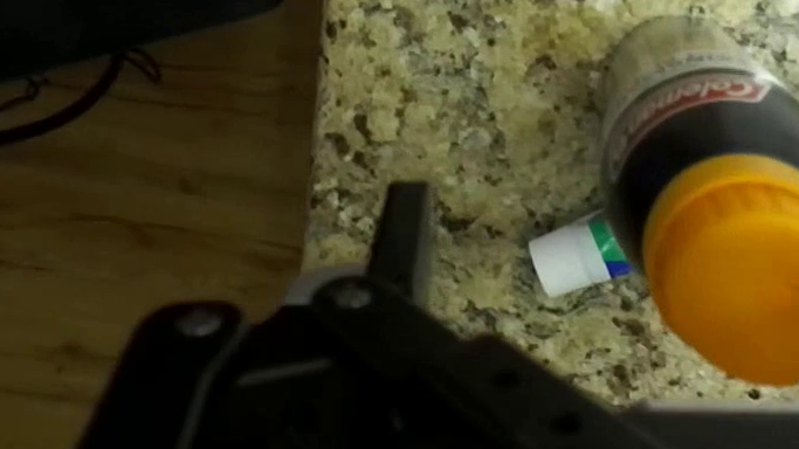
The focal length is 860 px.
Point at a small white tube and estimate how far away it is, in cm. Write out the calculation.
Location: (577, 255)
Edge pixels: (564, 226), (591, 286)
Size in the image = √((591 − 564)² + (286 − 226)²) = 66 px
Physical size ≈ 2.4 cm
Distance = focal length × physical size / size in the image = 860 × 2.4 / 66 = 31.3 cm
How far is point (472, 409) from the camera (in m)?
0.086
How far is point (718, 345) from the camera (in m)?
0.132
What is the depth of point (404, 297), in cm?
12.0
